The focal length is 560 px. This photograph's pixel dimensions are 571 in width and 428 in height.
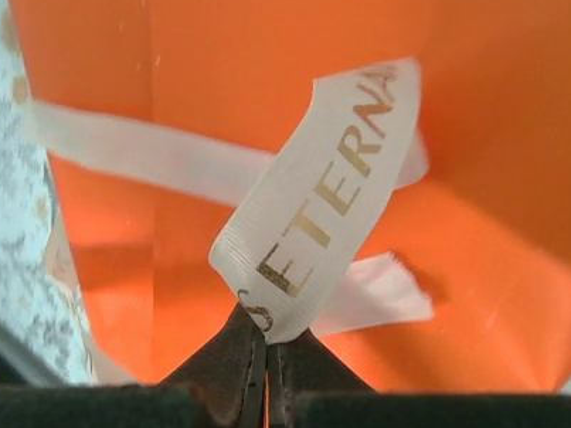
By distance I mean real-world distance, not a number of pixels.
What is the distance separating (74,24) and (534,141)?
20.7cm

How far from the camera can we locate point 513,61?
0.149 metres

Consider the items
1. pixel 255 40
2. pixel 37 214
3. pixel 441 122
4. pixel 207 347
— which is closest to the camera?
pixel 207 347

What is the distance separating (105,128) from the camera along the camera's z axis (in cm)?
25.7

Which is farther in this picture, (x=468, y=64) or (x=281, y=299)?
(x=468, y=64)

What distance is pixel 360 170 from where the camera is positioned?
4.39 inches

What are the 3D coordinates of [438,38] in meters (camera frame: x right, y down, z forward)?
(0.044, -0.050, 0.160)

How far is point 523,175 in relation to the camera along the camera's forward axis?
157 mm

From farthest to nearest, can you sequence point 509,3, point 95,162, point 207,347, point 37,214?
point 37,214 > point 95,162 > point 509,3 > point 207,347

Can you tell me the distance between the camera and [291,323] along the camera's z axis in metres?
0.105

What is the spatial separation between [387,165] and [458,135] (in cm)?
6.0

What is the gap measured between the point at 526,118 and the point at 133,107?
16.5 centimetres

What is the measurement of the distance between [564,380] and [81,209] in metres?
0.226

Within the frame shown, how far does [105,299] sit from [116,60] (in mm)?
119

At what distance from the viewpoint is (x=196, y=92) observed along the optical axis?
22.4cm

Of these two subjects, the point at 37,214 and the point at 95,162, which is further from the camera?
the point at 37,214

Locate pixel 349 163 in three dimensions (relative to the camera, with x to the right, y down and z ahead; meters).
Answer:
(0.013, -0.010, 0.111)

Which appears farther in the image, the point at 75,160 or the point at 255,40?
the point at 75,160

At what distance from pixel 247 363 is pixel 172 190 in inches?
6.30

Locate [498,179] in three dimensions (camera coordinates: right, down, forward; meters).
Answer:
(0.061, -0.010, 0.161)

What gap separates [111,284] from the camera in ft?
0.905

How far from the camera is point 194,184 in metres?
0.234

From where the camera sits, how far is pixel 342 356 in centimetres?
20.3
